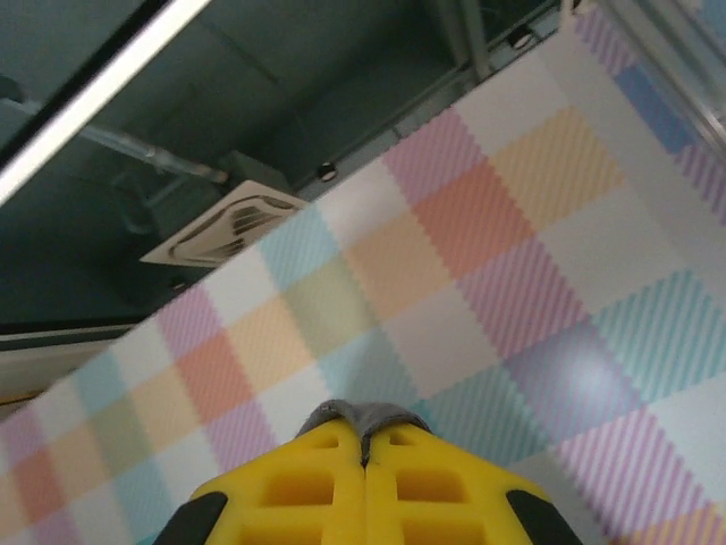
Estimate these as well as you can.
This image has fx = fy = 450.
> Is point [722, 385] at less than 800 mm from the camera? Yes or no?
yes
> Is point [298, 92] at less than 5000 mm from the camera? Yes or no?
yes
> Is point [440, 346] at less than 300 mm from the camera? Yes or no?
no
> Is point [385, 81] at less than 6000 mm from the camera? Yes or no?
yes
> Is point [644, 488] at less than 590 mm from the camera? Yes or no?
yes
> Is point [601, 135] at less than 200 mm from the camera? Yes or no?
no
